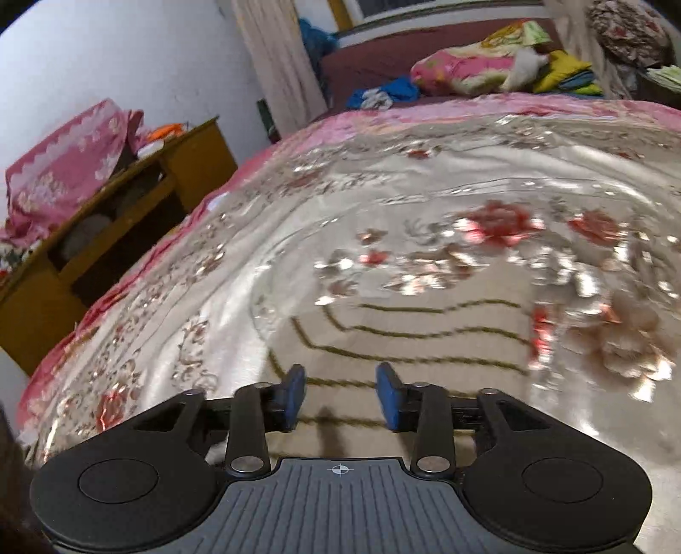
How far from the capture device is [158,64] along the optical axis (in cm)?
134.2

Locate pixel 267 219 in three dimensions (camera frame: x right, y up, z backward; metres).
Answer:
(-0.138, 0.141, -0.578)

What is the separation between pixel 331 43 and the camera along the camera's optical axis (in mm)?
1732

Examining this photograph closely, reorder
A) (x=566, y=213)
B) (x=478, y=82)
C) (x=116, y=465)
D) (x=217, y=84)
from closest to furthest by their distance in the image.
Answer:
(x=116, y=465), (x=566, y=213), (x=478, y=82), (x=217, y=84)

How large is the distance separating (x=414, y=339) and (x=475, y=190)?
0.932 feet

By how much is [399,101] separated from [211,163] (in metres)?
1.048

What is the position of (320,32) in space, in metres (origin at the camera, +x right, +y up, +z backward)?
(-0.147, 1.847, -1.679)

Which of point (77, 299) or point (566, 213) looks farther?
point (77, 299)

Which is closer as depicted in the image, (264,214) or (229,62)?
(264,214)

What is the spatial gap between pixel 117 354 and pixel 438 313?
501 mm

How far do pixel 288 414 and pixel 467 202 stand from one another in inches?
15.76

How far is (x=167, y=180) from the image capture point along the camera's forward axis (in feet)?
3.719

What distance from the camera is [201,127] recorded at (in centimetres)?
123.1

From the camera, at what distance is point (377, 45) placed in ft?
5.174

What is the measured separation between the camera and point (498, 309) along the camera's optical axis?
254 millimetres

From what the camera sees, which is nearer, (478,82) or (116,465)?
(116,465)

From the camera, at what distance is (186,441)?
5.8cm

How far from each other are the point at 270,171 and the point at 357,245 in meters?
0.590

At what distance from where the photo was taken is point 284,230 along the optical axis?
19.18 inches

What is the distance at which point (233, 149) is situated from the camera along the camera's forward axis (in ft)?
6.549

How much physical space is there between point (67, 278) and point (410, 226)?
1.167 m

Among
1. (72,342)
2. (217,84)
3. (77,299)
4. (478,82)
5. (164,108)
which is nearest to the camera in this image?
(72,342)

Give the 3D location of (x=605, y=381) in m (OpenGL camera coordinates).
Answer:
(0.200, -0.066, -0.173)
